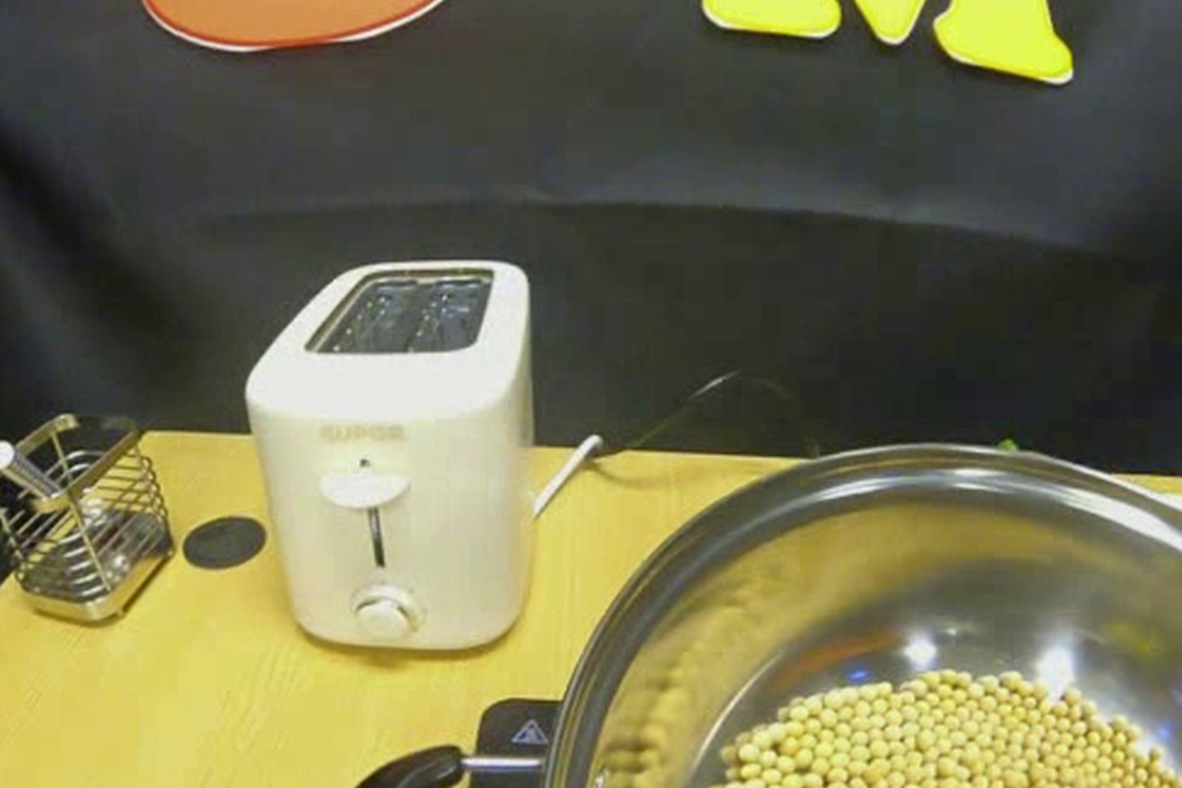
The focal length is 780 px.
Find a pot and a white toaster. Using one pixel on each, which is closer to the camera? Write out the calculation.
Pot: at (905, 558), depth ~ 21.5 cm
White toaster: at (397, 370), depth ~ 31.5 cm
Compare the depths: 21.5 < 31.5
Closer to the camera: pot
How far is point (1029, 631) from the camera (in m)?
0.21
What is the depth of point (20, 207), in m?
0.53
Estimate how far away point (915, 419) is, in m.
0.61
